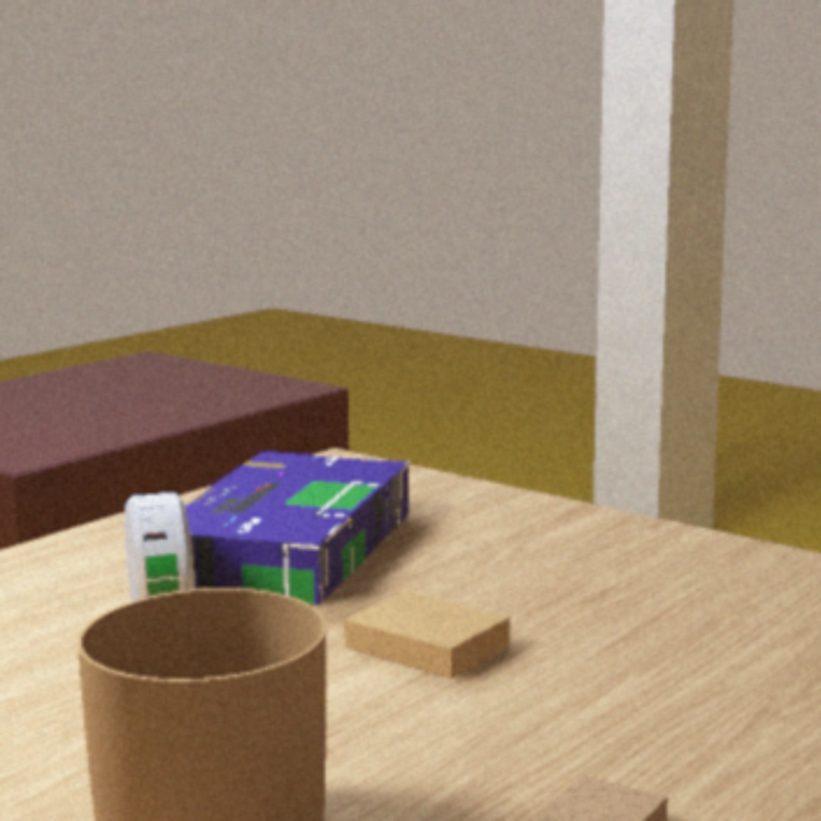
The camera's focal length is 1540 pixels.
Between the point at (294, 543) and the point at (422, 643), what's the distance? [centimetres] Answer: 14.8 cm
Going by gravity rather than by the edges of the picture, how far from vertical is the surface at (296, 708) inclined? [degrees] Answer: 1°
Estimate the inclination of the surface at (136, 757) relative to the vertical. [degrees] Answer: 2°
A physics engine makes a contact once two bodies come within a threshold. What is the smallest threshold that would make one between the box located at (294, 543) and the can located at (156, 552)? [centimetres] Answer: 0.6 cm
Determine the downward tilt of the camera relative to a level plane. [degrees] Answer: 14°
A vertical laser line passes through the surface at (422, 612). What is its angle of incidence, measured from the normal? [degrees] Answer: 0°
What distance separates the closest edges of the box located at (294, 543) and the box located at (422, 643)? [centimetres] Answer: 6.2 cm
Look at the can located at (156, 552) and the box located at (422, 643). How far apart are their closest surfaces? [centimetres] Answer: 10.0 cm
